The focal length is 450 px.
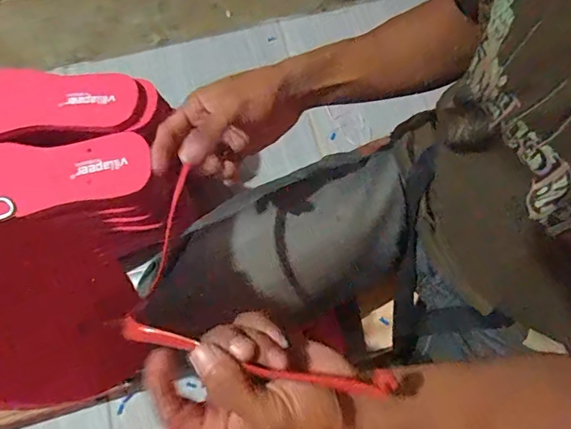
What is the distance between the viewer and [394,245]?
48.0 cm

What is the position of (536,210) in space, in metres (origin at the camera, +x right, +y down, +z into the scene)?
(0.143, -0.002, 0.250)

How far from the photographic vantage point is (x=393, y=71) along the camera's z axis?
0.39m

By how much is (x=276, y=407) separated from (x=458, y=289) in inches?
10.46

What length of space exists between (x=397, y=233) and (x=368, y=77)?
6.89 inches

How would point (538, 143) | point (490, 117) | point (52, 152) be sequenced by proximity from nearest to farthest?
point (538, 143), point (490, 117), point (52, 152)

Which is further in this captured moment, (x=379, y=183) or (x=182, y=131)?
(x=379, y=183)

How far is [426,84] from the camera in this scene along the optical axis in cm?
40.8

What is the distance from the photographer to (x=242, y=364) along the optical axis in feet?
0.82

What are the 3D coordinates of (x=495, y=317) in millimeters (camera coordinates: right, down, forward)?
(191, 93, 410)

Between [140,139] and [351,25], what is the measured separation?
0.52m

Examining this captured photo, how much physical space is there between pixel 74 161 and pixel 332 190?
0.29 m

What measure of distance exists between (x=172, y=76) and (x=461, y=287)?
0.63 m

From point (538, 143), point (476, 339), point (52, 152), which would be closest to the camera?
point (538, 143)

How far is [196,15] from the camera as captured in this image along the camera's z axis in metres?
1.03

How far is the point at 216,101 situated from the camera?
34.6 cm

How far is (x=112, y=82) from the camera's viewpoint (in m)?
0.54

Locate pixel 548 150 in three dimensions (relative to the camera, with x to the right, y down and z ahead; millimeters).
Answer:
(143, -35, 237)

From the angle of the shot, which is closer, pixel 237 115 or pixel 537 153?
pixel 537 153

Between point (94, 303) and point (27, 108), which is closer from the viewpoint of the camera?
point (94, 303)

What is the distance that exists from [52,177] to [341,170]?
0.32 meters

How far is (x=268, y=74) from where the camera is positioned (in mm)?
359

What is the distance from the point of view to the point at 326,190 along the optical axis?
18.44 inches
